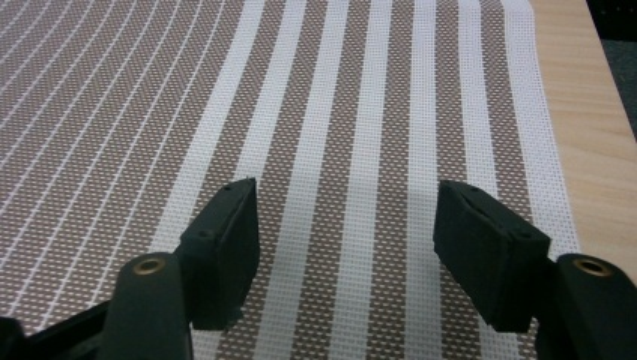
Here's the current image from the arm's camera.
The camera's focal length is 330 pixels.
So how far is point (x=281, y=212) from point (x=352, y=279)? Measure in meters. approximately 0.035 meters
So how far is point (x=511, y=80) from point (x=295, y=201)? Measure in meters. approximately 0.116 meters
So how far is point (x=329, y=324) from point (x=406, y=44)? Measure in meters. approximately 0.136 meters
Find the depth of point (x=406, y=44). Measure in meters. approximately 0.164 meters
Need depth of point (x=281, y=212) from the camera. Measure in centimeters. approximately 12.2 centimeters
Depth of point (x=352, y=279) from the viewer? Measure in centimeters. approximately 11.0 centimeters
